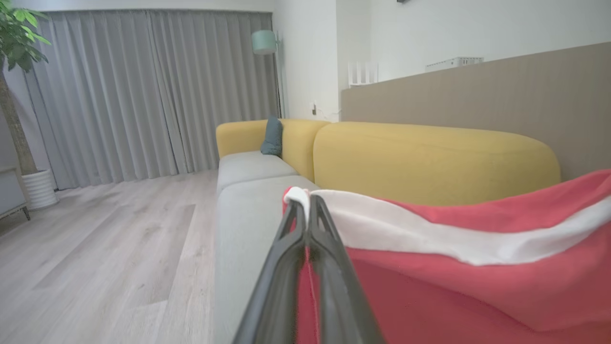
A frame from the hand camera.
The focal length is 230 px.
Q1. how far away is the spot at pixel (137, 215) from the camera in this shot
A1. 197.7cm

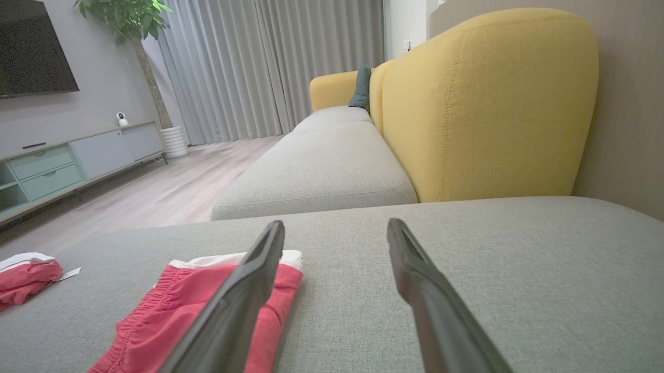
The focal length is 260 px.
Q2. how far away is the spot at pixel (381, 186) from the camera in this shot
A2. 64.9cm

